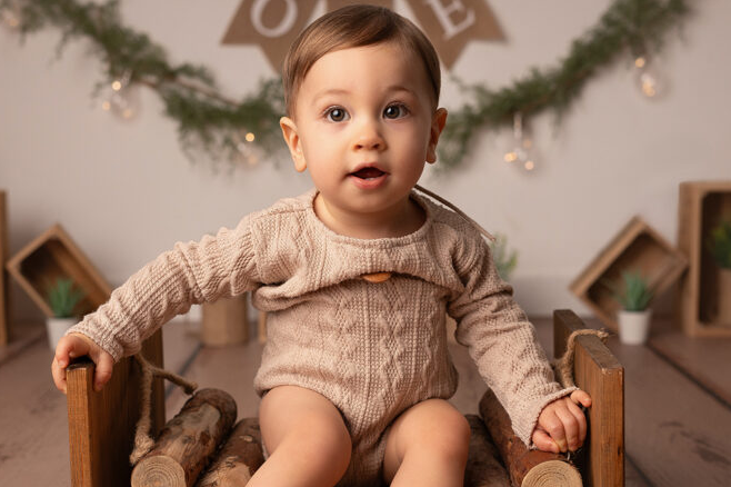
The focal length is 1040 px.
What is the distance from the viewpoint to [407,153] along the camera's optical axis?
1.18 meters

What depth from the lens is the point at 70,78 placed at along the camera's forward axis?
2831mm

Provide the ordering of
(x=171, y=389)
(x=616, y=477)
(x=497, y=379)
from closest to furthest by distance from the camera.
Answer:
(x=616, y=477) → (x=497, y=379) → (x=171, y=389)

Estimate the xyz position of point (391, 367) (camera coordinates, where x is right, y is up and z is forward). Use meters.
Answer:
(0.03, -0.15, 1.27)

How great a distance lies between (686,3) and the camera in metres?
2.85

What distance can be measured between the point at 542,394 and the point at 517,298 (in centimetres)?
172

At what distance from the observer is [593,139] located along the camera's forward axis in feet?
9.47

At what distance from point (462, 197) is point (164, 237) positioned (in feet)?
2.74

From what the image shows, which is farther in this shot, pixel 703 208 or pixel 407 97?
pixel 703 208

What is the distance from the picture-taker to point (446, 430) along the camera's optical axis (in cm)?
122

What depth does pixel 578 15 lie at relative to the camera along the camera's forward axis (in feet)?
9.29

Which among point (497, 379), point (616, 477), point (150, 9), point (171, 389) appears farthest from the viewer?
point (150, 9)

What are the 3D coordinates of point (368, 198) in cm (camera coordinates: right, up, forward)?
(0, 5, 119)

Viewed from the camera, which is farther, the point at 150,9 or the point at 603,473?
the point at 150,9

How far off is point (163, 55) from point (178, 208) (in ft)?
1.36

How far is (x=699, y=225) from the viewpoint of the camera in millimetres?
2716

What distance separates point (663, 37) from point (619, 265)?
0.63 metres

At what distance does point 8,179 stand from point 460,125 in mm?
1240

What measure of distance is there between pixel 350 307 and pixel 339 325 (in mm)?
26

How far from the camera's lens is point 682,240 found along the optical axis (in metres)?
2.81

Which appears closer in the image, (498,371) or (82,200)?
(498,371)

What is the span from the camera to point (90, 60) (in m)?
2.83

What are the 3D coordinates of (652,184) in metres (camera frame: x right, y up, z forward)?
(0.80, 0.16, 2.90)
